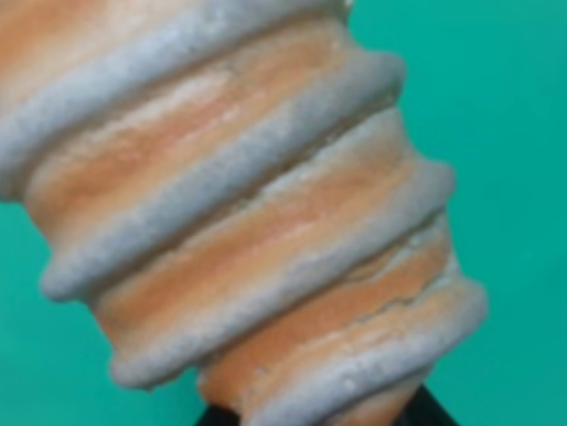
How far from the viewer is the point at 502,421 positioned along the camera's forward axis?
325mm

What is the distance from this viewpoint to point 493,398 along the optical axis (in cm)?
32.3

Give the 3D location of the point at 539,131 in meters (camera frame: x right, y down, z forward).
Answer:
(0.117, -0.037, 0.305)

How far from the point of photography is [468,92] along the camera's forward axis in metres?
0.300

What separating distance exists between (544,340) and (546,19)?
0.489 feet

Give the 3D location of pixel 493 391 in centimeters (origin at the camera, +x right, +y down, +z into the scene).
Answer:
(10.2, 8.6, 32.3)

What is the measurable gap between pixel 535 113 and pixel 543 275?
0.250 feet

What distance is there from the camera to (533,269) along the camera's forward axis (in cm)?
31.5

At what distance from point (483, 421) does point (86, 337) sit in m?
0.192

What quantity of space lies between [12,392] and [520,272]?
0.233 metres

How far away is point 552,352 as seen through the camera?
32.3 cm

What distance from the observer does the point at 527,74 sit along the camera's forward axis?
0.985ft

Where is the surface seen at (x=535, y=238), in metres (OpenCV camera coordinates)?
(0.118, 0.012, 0.313)

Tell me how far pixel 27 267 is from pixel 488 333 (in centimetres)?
21.1

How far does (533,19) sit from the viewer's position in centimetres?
29.6

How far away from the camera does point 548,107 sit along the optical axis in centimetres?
30.3

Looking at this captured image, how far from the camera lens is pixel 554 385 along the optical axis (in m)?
0.325

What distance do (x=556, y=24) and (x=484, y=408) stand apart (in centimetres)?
18.2
